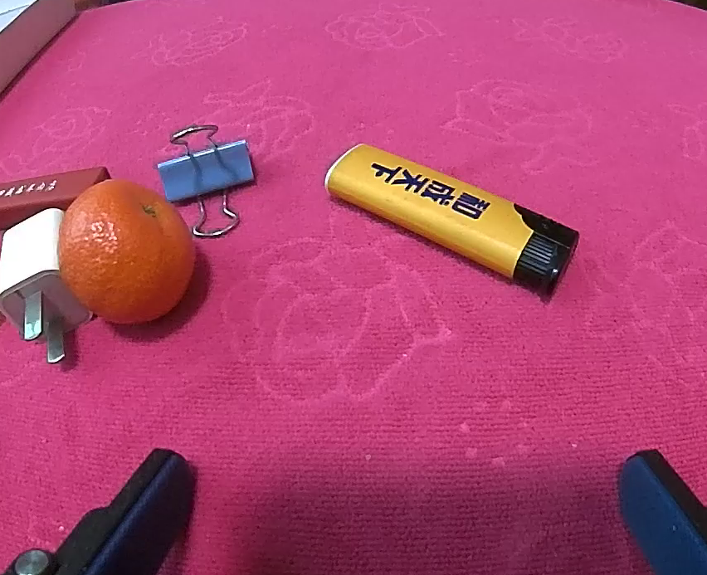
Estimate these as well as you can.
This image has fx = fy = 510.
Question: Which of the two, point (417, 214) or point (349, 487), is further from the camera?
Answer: Point (417, 214)

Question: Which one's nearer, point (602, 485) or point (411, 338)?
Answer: Point (602, 485)

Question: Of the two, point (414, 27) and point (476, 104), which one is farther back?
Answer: Point (414, 27)

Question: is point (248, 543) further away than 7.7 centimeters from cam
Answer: Yes

